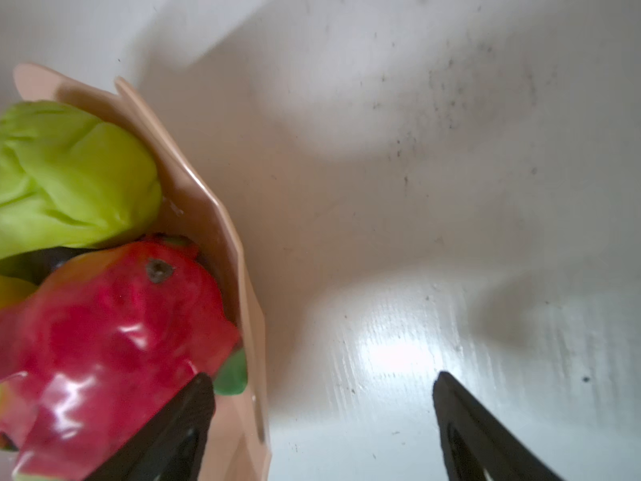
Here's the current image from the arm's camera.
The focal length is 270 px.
Operator: Compute the depth of the point at (7, 365) in camera coordinates. [centimeters] Answer in a sentence.
Robot: Measured from the camera, the point at (7, 365) is 9.5 cm away.
Operator: depth from camera for the point at (432, 18)
[centimeters] Answer in a sentence.
Robot: The camera depth at the point at (432, 18) is 9.9 cm.
Operator: In this picture, how far from the camera is the pink-red dragon fruit at pixel (95, 333)? [centimeters] Answer in a sentence.
Robot: Relative to the camera, the pink-red dragon fruit at pixel (95, 333) sits at a depth of 9.7 cm.
Operator: What's the camera depth reading for the point at (381, 265)? [centimeters] Answer in a sentence.
Robot: Along the camera's viewing axis, the point at (381, 265) is 12.2 cm out.
Operator: Of the two, the point at (283, 201) and the point at (527, 240), which one is farther back? Answer in a sentence.
Robot: Comparing the point at (527, 240) and the point at (283, 201), the more distant object is the point at (283, 201).
